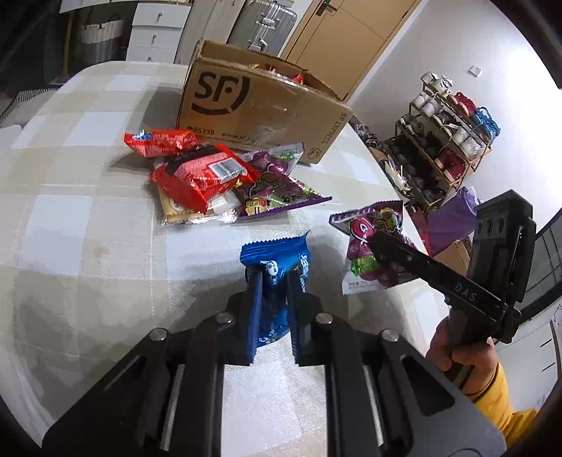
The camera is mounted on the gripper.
Report the depth value at the shoe rack at pixel (442, 140).
A) 589 millimetres
B) 1418 millimetres
C) 914 millimetres
D) 379 millimetres

B

Could you check if the surface at (185, 383) is closer to the camera than 30 millimetres?
A) No
B) Yes

A

What distance is the blue cookie packet at pixel (277, 251) from the camera at?
A) 516 millimetres
B) 121 millimetres
C) 58 millimetres
D) 250 millimetres

B

how far between the surface at (406, 84) and the shoe rack at pixel (442, 140)
A) 1006 millimetres
B) 1448 millimetres
C) 699 millimetres

A

distance from camera to the surface at (335, 332)?
A) 34 millimetres
B) 18 millimetres
C) 9 millimetres
D) 65 millimetres

D

